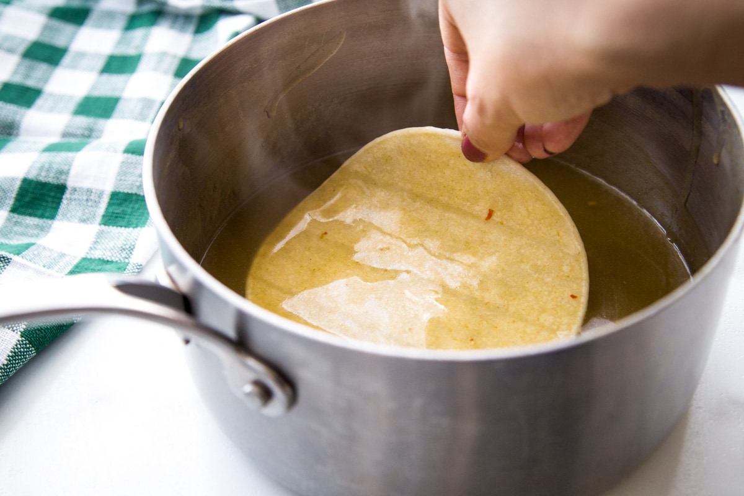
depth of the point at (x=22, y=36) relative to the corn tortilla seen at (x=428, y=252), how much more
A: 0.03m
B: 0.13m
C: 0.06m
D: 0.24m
B: 0.13m
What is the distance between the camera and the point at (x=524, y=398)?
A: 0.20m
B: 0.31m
B: 0.31m
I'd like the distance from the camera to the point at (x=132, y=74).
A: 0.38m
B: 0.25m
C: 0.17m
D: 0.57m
D: 0.57m
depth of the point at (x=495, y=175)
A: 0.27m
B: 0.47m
B: 0.47m
